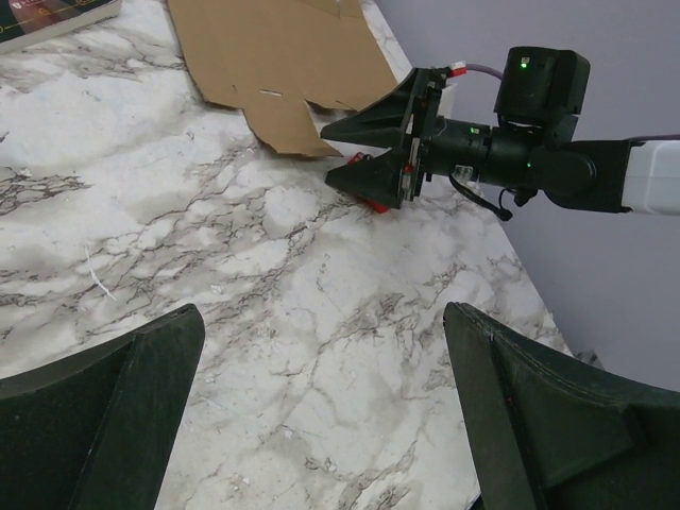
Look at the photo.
During a right-to-left gripper sweep in the camera's view, is the book reached after or before the gripper's present spot?
Answer: after
The book should sit in the middle of the final image. Adding canvas is not allowed, only trimming: which side, left or right?
Answer: right
